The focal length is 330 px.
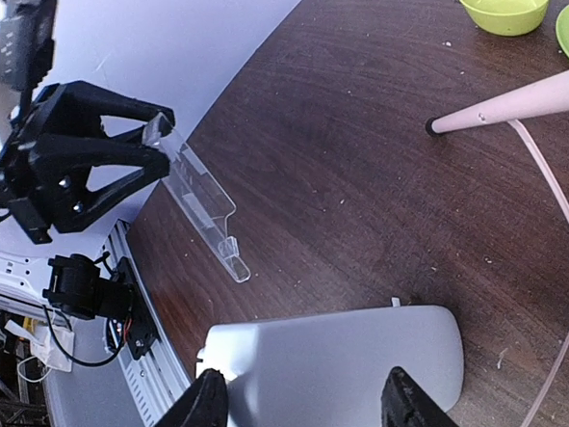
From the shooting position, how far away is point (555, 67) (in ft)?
0.77

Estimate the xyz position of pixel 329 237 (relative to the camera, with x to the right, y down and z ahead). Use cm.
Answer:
(4.6, 2.5, 33.0)

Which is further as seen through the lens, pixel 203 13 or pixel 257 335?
pixel 203 13

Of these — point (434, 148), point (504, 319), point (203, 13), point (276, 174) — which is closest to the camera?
point (504, 319)

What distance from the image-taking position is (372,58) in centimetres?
38.8

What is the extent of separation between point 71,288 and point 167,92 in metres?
0.39

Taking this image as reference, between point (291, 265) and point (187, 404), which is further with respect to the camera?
point (291, 265)

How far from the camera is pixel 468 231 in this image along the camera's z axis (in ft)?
0.81

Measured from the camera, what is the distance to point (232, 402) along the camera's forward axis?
0.10 m

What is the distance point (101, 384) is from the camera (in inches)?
18.86

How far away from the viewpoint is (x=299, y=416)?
0.10 metres

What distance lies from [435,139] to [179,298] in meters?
0.38

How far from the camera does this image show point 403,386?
0.08m

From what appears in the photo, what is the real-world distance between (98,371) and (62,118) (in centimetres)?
52.5

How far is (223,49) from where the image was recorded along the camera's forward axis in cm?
56.9

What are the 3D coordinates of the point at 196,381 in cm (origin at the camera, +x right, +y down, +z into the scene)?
(-2.6, 4.8, 8.3)

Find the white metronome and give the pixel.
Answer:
(351, 357)

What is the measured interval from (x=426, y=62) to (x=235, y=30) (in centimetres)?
38.8
